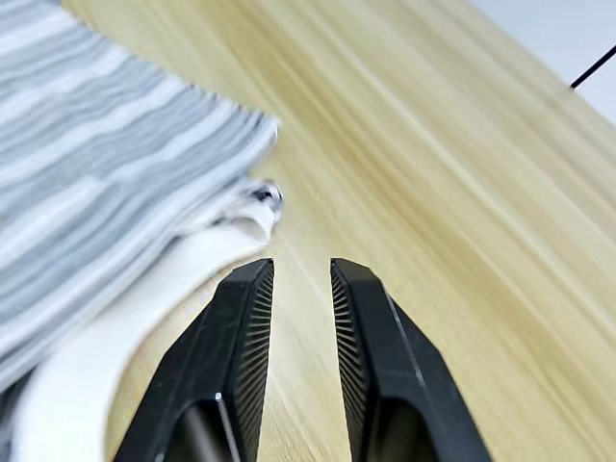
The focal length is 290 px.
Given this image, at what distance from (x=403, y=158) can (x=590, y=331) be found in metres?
0.23

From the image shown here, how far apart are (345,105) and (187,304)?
24.8 cm

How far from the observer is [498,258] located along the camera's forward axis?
0.849 ft

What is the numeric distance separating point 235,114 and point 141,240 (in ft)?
0.43

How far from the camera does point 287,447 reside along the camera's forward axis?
0.447 ft

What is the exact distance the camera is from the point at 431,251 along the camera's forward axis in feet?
0.77

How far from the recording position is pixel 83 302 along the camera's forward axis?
136 millimetres

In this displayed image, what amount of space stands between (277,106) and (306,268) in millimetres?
157

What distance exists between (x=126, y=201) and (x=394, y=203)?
0.20 m

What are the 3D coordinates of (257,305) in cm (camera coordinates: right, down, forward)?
(-1.2, 1.4, 7.2)

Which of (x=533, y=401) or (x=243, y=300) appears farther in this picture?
(x=533, y=401)

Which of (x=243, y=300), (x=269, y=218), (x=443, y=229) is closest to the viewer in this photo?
(x=243, y=300)

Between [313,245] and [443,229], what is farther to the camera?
[443,229]

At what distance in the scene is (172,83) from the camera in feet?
0.74

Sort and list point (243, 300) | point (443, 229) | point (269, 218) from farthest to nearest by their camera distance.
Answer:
point (443, 229), point (269, 218), point (243, 300)

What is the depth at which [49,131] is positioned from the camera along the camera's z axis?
6.89 inches

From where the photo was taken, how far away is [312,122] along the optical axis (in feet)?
0.86

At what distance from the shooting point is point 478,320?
0.706 ft

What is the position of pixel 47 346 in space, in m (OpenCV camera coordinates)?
(-0.111, 0.042, 0.124)

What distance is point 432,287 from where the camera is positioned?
0.710 ft

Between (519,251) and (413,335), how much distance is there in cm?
27.7

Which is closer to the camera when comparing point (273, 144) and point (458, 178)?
point (273, 144)

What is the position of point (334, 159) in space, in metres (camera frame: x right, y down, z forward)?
(0.024, -0.076, 0.249)
